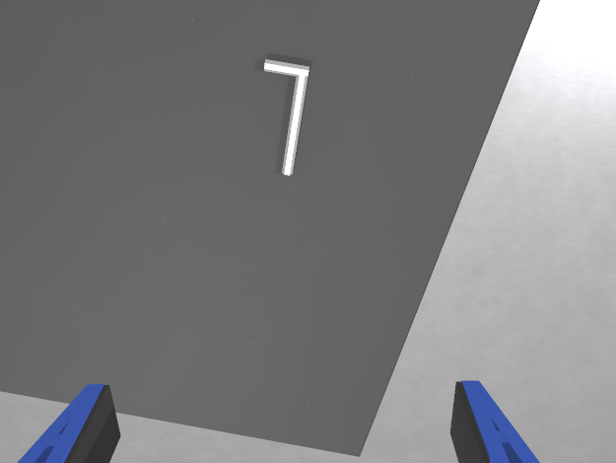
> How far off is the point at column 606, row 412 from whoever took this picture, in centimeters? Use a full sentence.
The point at column 606, row 412 is at a depth of 134 centimeters.
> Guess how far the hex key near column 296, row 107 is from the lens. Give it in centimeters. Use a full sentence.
The camera sees the hex key near column 296, row 107 at a depth of 39 centimeters.
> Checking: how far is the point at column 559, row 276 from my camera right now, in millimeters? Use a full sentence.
In this image, the depth of the point at column 559, row 276 is roughly 1173 millimeters.
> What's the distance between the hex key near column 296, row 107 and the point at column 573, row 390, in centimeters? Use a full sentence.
The distance separating the hex key near column 296, row 107 and the point at column 573, row 390 is roughly 122 centimeters.
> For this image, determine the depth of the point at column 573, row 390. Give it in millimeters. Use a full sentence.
Relative to the camera, the point at column 573, row 390 sits at a depth of 1311 millimeters.
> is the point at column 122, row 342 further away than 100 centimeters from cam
No
